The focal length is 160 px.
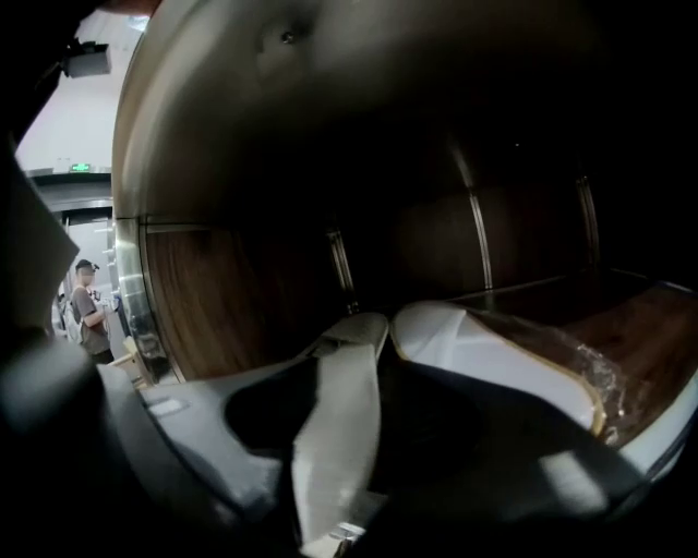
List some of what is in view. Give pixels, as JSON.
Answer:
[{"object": "wood-grain panel", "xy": [241, 293]}, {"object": "white slipper", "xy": [490, 360]}]

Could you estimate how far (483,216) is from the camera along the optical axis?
0.296 m
